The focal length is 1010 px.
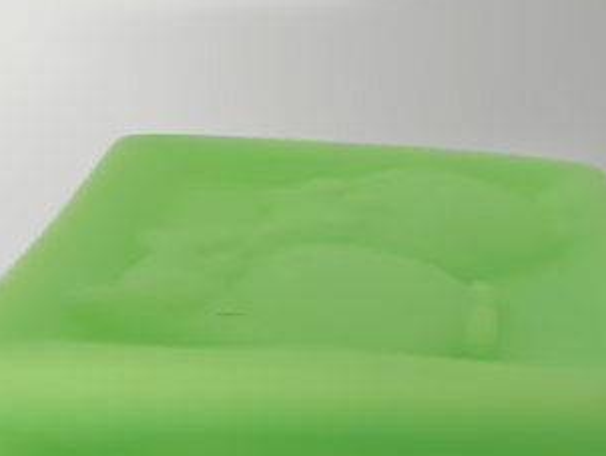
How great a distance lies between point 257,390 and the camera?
74 mm

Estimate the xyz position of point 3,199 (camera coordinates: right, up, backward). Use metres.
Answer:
(-0.069, 0.007, -0.241)

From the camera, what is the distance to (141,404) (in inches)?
2.91

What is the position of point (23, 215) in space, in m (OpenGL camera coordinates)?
(-0.065, 0.003, -0.242)

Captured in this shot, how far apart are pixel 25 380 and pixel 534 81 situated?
171mm

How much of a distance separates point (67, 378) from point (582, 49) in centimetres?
17.3

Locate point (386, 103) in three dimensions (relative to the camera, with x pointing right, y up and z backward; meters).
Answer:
(0.019, 0.028, -0.227)

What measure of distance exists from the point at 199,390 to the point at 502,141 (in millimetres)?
166

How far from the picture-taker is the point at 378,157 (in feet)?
0.360

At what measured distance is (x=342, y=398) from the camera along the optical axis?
0.073 metres

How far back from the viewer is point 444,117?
0.228 metres

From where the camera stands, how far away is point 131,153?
0.106m

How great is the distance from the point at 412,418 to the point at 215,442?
1.4 cm

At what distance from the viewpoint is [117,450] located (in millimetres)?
75

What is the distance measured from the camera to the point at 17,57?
0.752ft

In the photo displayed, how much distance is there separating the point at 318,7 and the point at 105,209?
0.136 m

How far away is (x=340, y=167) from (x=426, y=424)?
4.0 cm

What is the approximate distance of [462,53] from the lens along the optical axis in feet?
0.729
